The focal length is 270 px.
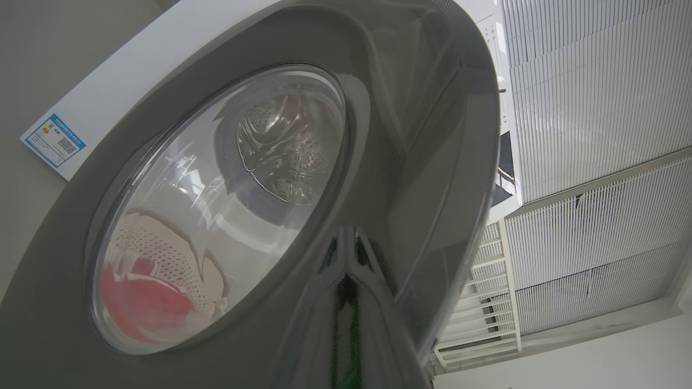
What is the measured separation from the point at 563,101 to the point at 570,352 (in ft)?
7.005

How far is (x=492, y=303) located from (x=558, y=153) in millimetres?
1241

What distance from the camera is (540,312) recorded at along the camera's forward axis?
2235 millimetres

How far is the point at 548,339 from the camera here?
2.331 metres

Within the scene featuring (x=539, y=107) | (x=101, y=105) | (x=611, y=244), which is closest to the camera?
(x=101, y=105)

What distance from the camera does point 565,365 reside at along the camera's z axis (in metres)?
2.131

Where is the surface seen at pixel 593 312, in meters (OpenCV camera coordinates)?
(2.128, 0.903, 2.211)

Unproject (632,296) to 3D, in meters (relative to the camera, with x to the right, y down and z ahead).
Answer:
(2.343, 0.721, 2.064)

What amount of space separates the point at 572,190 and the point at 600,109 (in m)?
0.492

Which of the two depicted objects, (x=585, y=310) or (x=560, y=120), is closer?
(x=560, y=120)

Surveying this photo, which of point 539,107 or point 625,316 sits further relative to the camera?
point 625,316

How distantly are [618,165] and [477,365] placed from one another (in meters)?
2.071

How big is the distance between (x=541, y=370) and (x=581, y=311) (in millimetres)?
614

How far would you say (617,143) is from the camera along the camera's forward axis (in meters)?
1.404

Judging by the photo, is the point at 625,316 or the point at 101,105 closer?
the point at 101,105

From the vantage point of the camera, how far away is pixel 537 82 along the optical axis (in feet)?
4.149

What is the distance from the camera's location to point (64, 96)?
0.418 meters

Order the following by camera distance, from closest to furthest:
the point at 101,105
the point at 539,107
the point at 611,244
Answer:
the point at 101,105 → the point at 539,107 → the point at 611,244

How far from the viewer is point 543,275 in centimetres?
197.5

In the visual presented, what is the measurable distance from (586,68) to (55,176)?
198.0 centimetres

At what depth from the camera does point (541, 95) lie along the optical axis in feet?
4.239

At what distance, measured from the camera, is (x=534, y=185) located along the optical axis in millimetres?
1584

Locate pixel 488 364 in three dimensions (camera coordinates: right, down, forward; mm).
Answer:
(1325, 1471, 2447)
